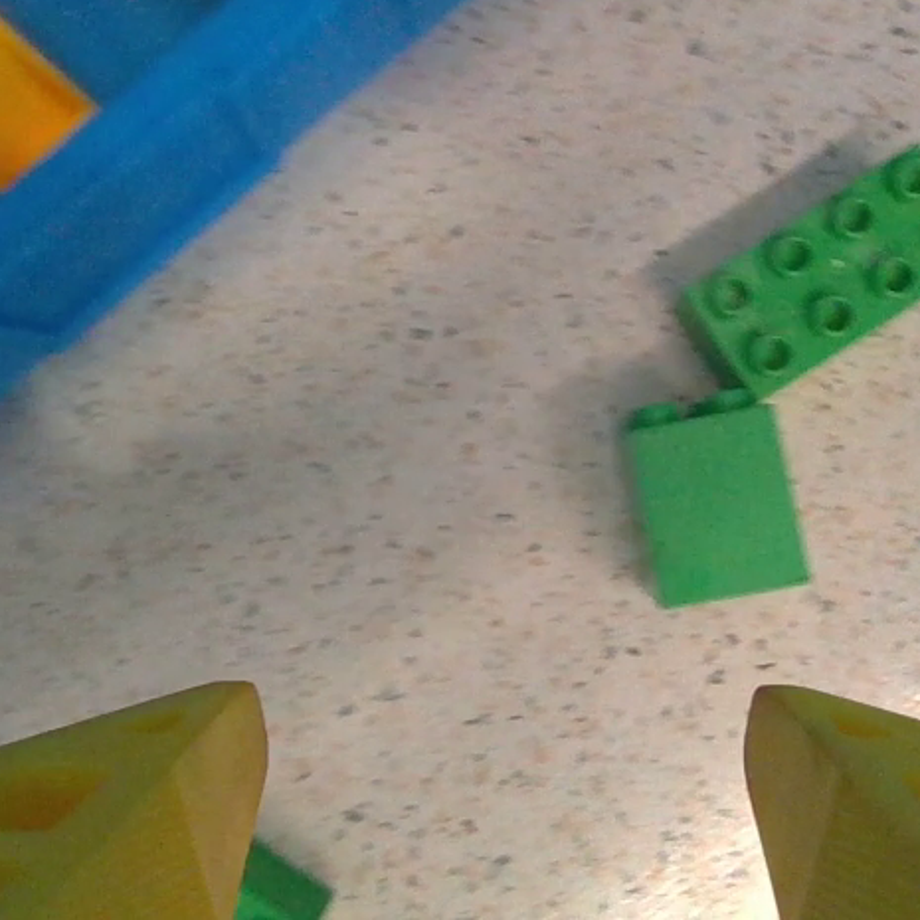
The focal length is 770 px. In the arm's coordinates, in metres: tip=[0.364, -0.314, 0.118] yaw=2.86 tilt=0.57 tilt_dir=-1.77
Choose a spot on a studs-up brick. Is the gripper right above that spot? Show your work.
Studs-up brick: pixel (837, 268)
Spot straight below the gripper: (526, 621)
Offset right in the image ≈ 0.070 m
Offset up in the image ≈ 0.082 m
Image right, in the arm's axes = (cos(yaw), sin(yaw)) = (cos(2.86), sin(2.86)) = (-0.961, 0.278)
Image up, in the arm's axes = (-sin(yaw), cos(yaw)) = (-0.278, -0.961)
Move = offset right · image right + offset up · image up = 0.070 · (-0.961, 0.278) + 0.082 · (-0.278, -0.961) = (-0.090, -0.059) m
Target = tip + move = (0.364, -0.314) + (-0.090, -0.059) = (0.274, -0.373) m
Length of the move = √((-0.090)² + (-0.059)²) = 0.108 m
Lined up (within 0.02 m)? 0.108 ≥ 0.02, so no
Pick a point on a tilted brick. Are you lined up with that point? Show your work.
Tilted brick: pixel (713, 501)
Spot straight below the gripper: (526, 621)
Offset right in the image ≈ 0.039 m
Offset up in the image ≈ 0.029 m
Image right, in the arm's axes = (cos(yaw), sin(yaw)) = (cos(2.86), sin(2.86)) = (-0.961, 0.278)
Image up, in the arm's axes = (-sin(yaw), cos(yaw)) = (-0.278, -0.961)
Move = offset right · image right + offset up · image up = 0.039 · (-0.961, 0.278) + 0.029 · (-0.278, -0.961) = (-0.046, -0.017) m
Target = tip + move = (0.364, -0.314) + (-0.046, -0.017) = (0.318, -0.331) m
Length of the move = √((-0.046)² + (-0.017)²) = 0.049 m
Lined up (within 0.02 m)? 0.049 ≥ 0.02, so no
